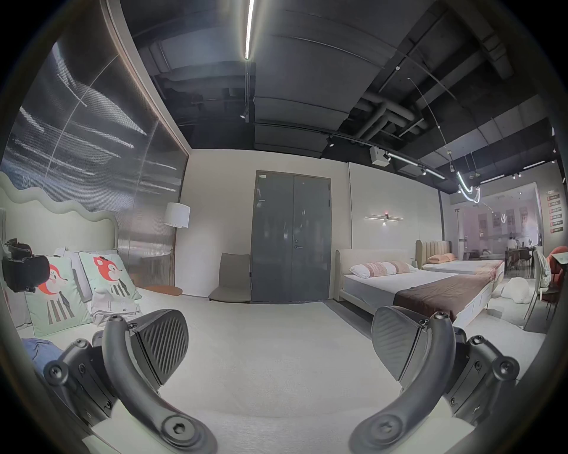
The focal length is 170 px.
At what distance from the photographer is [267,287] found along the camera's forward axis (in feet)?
9.080

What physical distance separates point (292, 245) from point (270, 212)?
0.700m

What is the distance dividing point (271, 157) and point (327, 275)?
8.082 ft

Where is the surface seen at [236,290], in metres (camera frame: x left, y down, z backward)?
(0.552, 0.721, -1.806)

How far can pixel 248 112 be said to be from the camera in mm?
1829

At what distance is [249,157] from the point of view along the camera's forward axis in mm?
2967

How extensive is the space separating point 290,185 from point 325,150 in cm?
116.2

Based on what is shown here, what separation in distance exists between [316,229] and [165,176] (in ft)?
8.881

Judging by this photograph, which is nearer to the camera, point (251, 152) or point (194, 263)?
point (194, 263)

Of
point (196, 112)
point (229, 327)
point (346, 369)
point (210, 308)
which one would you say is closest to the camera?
point (346, 369)

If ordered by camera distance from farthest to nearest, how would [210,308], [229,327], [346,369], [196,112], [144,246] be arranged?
[196,112] → [144,246] → [210,308] → [229,327] → [346,369]

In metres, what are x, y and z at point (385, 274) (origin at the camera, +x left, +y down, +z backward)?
(-1.710, 0.784, -2.436)

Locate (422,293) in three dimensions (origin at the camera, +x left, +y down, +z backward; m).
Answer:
(-1.385, 0.654, -1.218)

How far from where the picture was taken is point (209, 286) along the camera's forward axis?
2.539m

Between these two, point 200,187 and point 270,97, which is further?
point 200,187

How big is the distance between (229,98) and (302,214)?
2.754m

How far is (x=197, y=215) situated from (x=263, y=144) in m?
1.746

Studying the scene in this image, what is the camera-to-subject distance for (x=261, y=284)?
9.043 ft

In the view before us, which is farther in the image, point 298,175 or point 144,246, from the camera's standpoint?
point 298,175

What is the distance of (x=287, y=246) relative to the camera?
2.901 m

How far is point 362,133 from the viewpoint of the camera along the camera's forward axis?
298.5 cm

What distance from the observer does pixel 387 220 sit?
127.91 inches

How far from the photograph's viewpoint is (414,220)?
3.393 metres
